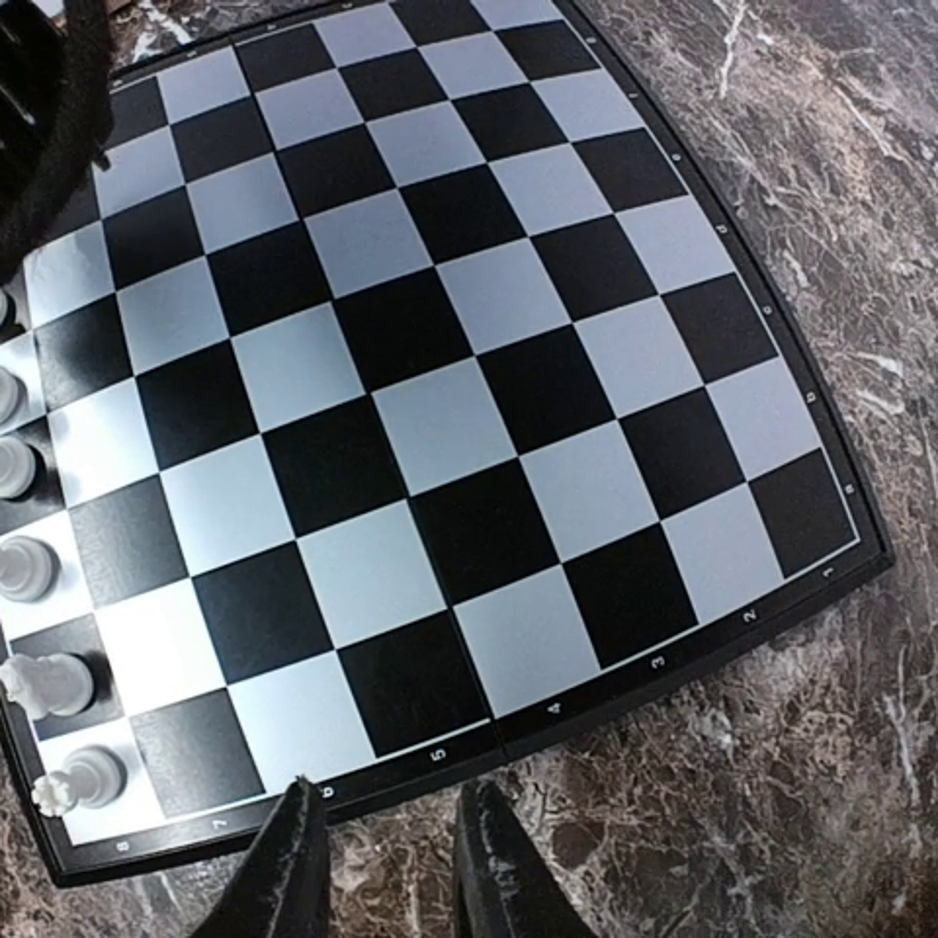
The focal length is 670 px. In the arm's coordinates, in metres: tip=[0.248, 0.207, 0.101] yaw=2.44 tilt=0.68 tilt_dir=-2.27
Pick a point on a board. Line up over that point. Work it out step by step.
Board: pixel (426, 391)
Where the gripper would land: (393, 734)
Error right in the image ≈ 0.010 m
Error up in the image ≈ 0.094 m
Image right, in the arm's axes = (cos(yaw), sin(yaw)) = (cos(2.44), sin(2.44)) = (-0.764, 0.645)
Image up, in the arm's axes = (-sin(yaw), cos(yaw)) = (-0.645, -0.764)
Move = error right * image right + error up * image up = 0.010 * (-0.764, 0.645) + 0.094 * (-0.645, -0.764) = (-0.068, -0.065) m
New position = tip + move = (0.248, 0.207) + (-0.068, -0.065) = (0.180, 0.142) m
Length of the move = sqrt((-0.068)^2 + (-0.065)^2) = 0.094 m
Already lined up (within 0.02 m)? 0.094 >= 0.02, so no
